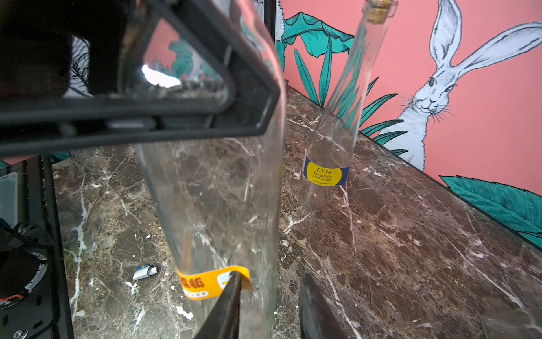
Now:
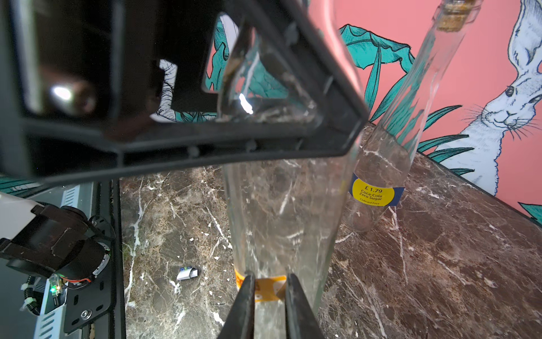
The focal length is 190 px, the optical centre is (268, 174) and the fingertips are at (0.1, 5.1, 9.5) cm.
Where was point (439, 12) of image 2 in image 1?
[367, 5]
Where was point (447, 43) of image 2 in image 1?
[375, 34]
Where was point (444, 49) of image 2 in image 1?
[373, 39]
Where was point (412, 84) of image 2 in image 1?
[352, 72]
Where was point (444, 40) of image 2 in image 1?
[372, 32]
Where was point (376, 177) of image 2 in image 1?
[328, 160]
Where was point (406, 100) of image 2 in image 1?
[350, 88]
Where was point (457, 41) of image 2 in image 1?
[382, 33]
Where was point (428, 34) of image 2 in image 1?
[360, 25]
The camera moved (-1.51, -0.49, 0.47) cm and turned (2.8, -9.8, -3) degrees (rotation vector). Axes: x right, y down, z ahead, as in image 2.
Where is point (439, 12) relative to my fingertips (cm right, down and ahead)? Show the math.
In image 1: (367, 5)
Lens distortion: small
Without the rotation = (367, 5) rotated by (-2.8, 9.8, 3) degrees = (417, 9)
Disparity in x = 417 - 439 = -22 px
Pixels from centre = 417 - 268 = 149 px
Depth = (focal length * move right - pixels from centre * move ahead) / disparity = (190 * (-1.51) - 149 * 0.47) / (-22) = (-286.9 - 70.03) / (-22) = -356.93 / (-22) = 16.2 cm
Right of the camera ≈ 14.7 cm
Down from the camera ≈ -12.9 cm
From the fingertips = (right, down, depth) - fingertips = (14.7, -12.9, 16.2) - (0.1, 5.1, 9.5) = (14.6, -18.0, 6.7) cm
Between the fingers? no
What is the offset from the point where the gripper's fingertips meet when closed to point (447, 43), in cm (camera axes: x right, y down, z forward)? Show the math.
In image 1: (375, 34)
Lens distortion: small
Without the rotation = (375, 34) rotated by (-2.8, 9.8, 3) degrees = (426, 39)
Disparity in x = 426 - 447 = -21 px
Pixels from centre = 426 - 268 = 158 px
Depth = (focal length * move right - pixels from centre * move ahead) / disparity = (190 * (-1.51) - 158 * 0.47) / (-21) = (-286.9 - 74.26) / (-21) = -361.16 / (-21) = 17.2 cm
Right of the camera ≈ 16.3 cm
Down from the camera ≈ -11.1 cm
From the fingertips = (right, down, depth) - fingertips = (16.3, -11.1, 17.2) - (0.1, 5.1, 9.5) = (16.2, -16.2, 7.7) cm
Between the fingers? no
